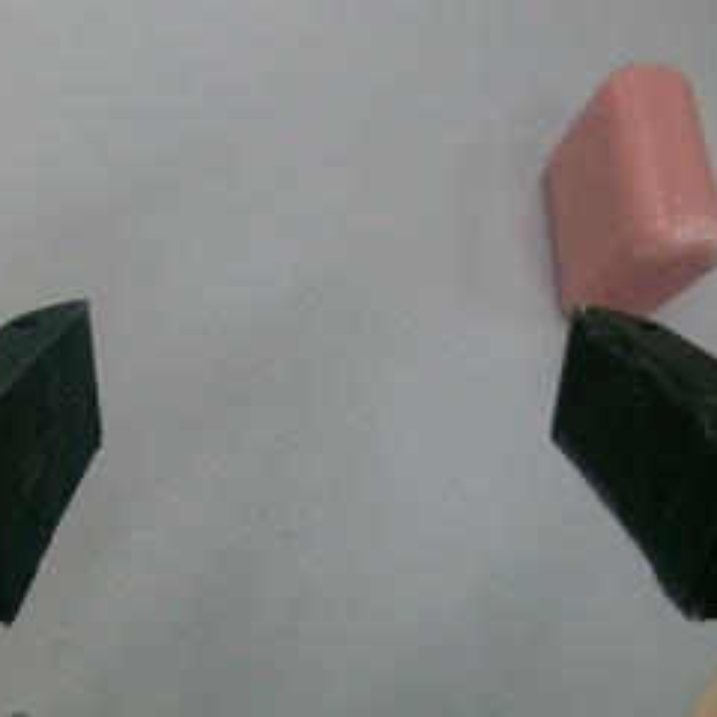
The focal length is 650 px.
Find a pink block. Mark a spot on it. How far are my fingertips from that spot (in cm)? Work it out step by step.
Where the fingertips would meet: at (315, 330), depth ≈ 10.8 cm
Pink block: at (637, 207), depth ≈ 19.4 cm
Ahead = object depth − fingertip depth = 19.4 − 10.8 = 8.6 cm
Right of the fingertips ≈ 10.1 cm
Down from the fingertips ≈ -4.1 cm
Straight-line distance = √(ahead² + right² + down²) = √(8.6² + 10.1² + (-4.1)²) = 13.9 cm
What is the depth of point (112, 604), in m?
0.179
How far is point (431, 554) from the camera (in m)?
0.193
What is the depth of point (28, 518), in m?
0.084
